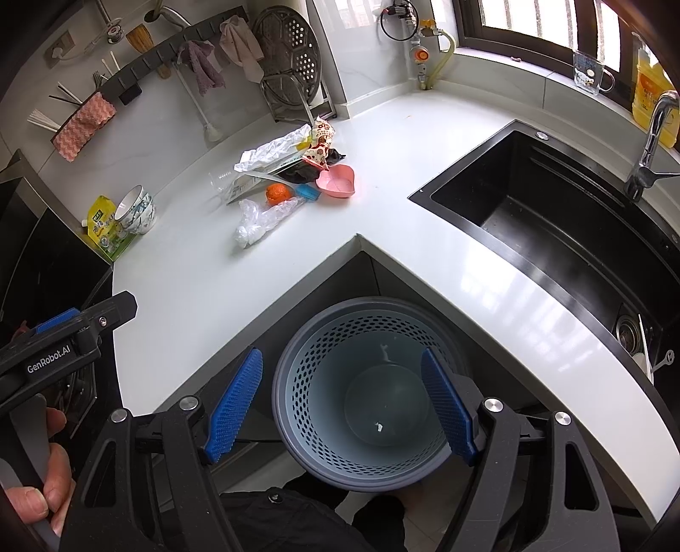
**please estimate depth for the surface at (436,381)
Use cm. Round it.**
10cm

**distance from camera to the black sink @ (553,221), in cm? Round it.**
47cm

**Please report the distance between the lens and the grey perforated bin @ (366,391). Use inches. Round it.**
21in

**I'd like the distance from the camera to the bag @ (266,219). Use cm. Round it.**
38cm

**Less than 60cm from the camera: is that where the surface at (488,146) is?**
yes

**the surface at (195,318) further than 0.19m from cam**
yes

